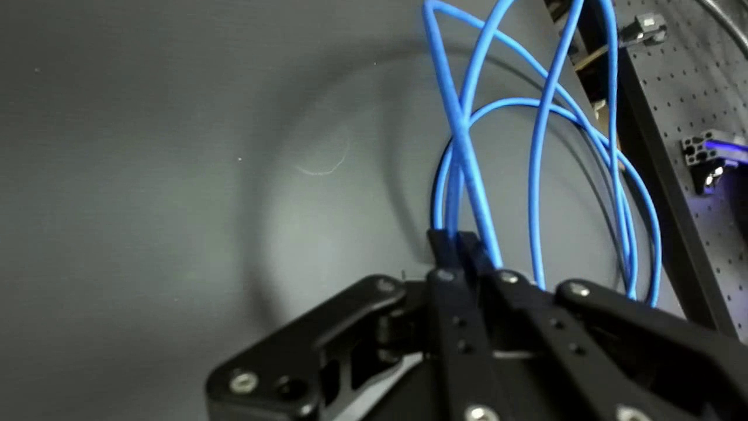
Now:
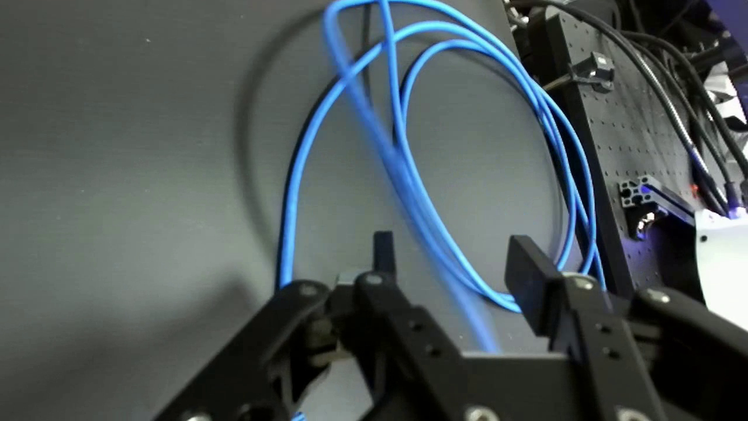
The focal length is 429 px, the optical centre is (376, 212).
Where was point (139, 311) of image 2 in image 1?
hidden
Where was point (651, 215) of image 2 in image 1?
[719, 170]
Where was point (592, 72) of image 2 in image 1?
[640, 35]
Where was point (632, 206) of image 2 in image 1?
[697, 163]
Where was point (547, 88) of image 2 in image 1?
[593, 57]
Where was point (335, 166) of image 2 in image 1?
[396, 216]
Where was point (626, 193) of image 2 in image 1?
[690, 150]
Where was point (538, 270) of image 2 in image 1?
on the gripper
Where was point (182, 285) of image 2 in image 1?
hidden
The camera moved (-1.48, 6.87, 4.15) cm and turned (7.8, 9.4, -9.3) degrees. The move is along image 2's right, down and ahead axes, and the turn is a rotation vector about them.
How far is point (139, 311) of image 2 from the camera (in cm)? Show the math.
Same point in image 1: hidden, so can't triangulate
Depth by eye ≈ 17.2 cm
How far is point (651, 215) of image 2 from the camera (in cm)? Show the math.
Same point in image 1: (719, 170)
Lens distortion: small
Corrected for the turn = (719, 170) rotated by (-7.8, -9.4, 9.3) degrees = (615, 275)
Parallax in y = 275 - 215 = 60 px
Pixels from centre = 275 - 212 = 63 px
Depth = (focal length * move down - pixels from centre * move ahead) / parallax = (429 * 6.87 - 63 * 4.15) / 60 = (2947.23 - 261.45) / 60 = 2685.78 / 60 = 44.8 cm
